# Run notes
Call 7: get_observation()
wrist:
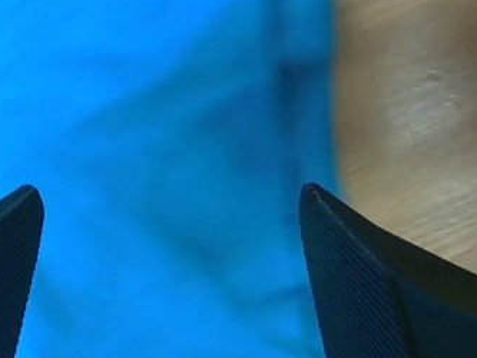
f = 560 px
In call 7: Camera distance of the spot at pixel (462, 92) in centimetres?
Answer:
It's about 17.9 centimeters away.
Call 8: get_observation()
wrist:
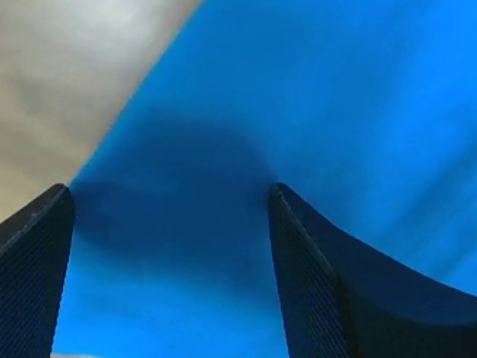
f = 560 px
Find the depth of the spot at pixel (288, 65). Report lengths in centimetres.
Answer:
It's about 13.9 centimeters away.
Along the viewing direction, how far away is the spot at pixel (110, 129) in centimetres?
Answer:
Maybe 15.4 centimeters.
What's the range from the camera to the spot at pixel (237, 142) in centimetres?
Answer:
The camera is 15.1 centimeters from the spot at pixel (237, 142).
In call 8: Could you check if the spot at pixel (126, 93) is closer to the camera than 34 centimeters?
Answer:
Yes.
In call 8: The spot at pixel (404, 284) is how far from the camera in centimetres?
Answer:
The depth is 8.6 centimeters.
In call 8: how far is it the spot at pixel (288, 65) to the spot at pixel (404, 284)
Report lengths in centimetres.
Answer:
It comes to 7.0 centimeters.
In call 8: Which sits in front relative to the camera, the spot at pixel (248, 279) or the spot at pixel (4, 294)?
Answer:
The spot at pixel (4, 294).
